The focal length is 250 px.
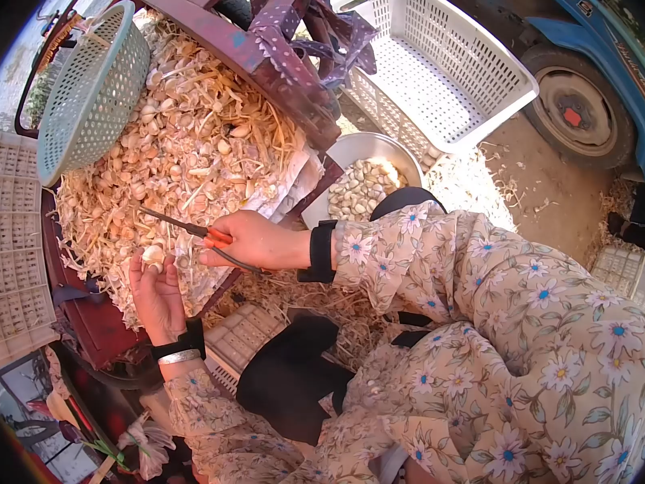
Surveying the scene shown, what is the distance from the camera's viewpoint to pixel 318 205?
0.673 metres

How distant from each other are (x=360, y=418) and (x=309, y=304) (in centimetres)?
54.8

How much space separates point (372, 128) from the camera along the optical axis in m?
0.726

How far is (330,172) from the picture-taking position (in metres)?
0.365

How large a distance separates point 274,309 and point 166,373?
0.514 meters

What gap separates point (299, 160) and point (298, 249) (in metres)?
0.130

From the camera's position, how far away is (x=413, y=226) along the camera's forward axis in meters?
0.223

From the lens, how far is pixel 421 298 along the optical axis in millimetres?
230

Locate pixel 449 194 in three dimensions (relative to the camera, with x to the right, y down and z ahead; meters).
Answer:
(0.367, -0.140, 0.644)

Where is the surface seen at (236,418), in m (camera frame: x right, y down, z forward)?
(-0.116, 0.230, 0.250)

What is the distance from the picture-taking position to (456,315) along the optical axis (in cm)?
22.8

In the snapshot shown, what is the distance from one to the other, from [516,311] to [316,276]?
20.1 centimetres

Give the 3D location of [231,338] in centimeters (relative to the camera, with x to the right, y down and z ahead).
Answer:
(-24.0, 25.0, 58.3)

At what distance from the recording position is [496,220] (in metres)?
0.644

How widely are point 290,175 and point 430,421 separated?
0.317 meters

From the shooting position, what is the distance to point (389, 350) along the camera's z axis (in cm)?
32.3

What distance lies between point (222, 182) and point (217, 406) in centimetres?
33.2

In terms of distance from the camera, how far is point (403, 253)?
0.219 meters
